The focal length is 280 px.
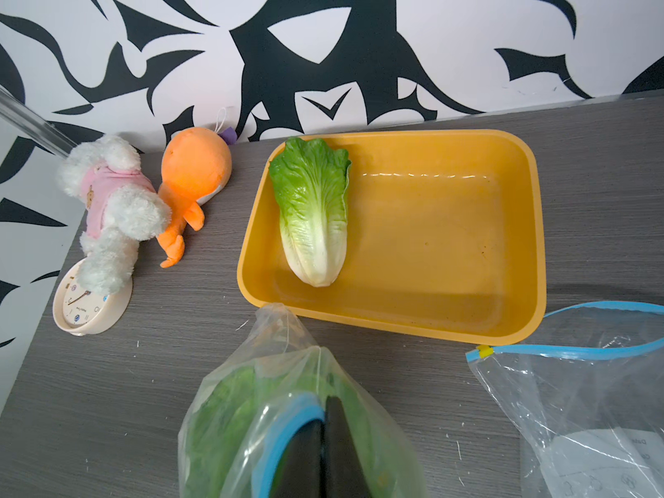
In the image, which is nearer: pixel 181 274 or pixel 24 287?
pixel 181 274

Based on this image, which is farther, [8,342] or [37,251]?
[37,251]

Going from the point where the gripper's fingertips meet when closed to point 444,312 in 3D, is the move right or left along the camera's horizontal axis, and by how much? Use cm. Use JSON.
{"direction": "right", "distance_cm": 14.0}

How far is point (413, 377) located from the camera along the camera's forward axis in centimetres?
33.9

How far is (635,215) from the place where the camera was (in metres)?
0.343

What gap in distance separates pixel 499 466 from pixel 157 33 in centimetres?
66.1

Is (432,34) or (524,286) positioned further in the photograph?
(432,34)

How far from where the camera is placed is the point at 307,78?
1.433 feet

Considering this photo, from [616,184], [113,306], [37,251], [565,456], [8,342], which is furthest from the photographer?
[37,251]

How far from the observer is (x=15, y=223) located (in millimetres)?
539

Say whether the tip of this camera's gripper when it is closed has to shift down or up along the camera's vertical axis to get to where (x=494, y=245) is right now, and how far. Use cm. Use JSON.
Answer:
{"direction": "up", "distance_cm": 5.5}

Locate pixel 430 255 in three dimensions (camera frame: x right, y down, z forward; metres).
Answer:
(0.131, 0.008, 0.376)

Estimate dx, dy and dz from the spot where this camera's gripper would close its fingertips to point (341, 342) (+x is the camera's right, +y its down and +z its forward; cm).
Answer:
(1.3, 6.5, 27.8)

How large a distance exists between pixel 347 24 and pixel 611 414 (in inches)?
20.04

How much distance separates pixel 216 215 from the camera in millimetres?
497

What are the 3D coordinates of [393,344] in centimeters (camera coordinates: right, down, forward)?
(7.7, 11.4, 35.6)

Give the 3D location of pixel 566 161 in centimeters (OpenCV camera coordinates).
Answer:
(32.0, -11.1, 38.6)

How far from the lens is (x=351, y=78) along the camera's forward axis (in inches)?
16.96

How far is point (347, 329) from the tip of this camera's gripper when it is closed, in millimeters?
287

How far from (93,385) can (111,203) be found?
0.896 feet

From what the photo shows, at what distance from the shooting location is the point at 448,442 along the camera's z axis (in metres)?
0.308

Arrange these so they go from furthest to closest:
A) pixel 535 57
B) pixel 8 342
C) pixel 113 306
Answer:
1. pixel 8 342
2. pixel 113 306
3. pixel 535 57

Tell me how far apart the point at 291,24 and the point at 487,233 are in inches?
14.34

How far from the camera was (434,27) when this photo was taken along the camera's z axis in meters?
0.364

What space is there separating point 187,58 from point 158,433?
1.691ft

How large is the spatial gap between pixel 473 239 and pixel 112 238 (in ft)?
1.755

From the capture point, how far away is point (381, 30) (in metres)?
0.372
